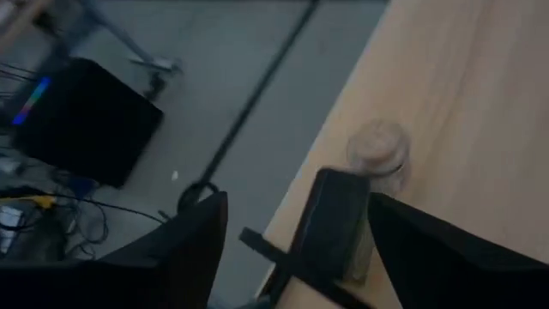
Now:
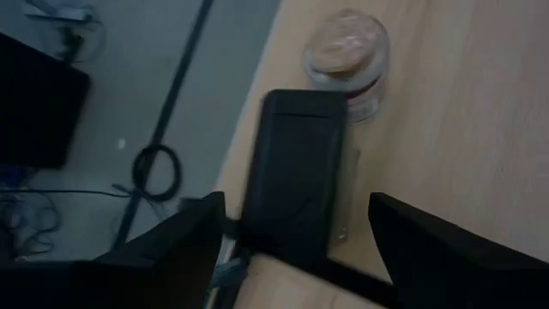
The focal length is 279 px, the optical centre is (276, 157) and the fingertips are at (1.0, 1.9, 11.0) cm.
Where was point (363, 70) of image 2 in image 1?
[387, 161]
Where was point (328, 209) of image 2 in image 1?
[348, 250]
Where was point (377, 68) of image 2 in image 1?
[399, 160]
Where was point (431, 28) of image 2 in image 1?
[448, 134]
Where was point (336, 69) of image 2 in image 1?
[370, 158]
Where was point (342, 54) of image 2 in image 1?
[374, 149]
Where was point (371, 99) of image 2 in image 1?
[394, 180]
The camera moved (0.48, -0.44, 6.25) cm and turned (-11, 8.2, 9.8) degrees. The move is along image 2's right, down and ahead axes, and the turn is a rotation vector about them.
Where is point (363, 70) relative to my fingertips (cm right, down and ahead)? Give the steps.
Match in image 1: (387, 161)
Lens distortion: small, but the point shifts too little to triangulate reliably
Depth: about 11.8 cm
Right of the camera = (x - centre x) * depth / focal length = (363 - 276) * 11.8 / 279 = 3.7 cm
Down from the camera = (y - centre y) * depth / focal length = (70 - 157) * 11.8 / 279 = -3.7 cm
From the fingertips = (right, down, depth) - fingertips = (3.7, -3.7, 11.8) - (1.0, 1.9, 11.0) = (2.7, -5.6, 0.8) cm
Between the fingers? no
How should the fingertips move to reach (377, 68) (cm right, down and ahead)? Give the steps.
Match in image 1: (399, 160)
Lens distortion: small
Corrected for the turn = (399, 160) rotated by (11, -8.2, -9.8) degrees = (350, 90)
Disparity in x = 350 - 377 = -27 px
Pixels from centre = 350 - 276 = 74 px
Depth = (focal length * move right - pixels from centre * move ahead) / disparity = (279 * 0.48 - 74 * 6.25) / (-27) = (133.92 - 462.5) / (-27) = -328.58 / (-27) = 12.2 cm
Right of the camera = (x - centre x) * depth / focal length = (377 - 276) * 12.2 / 279 = 4.4 cm
Down from the camera = (y - centre y) * depth / focal length = (68 - 157) * 12.2 / 279 = -3.9 cm
From the fingertips = (right, down, depth) - fingertips = (4.4, -3.9, 12.2) - (1.0, 1.9, 11.0) = (3.4, -5.8, 1.2) cm
Between the fingers? no
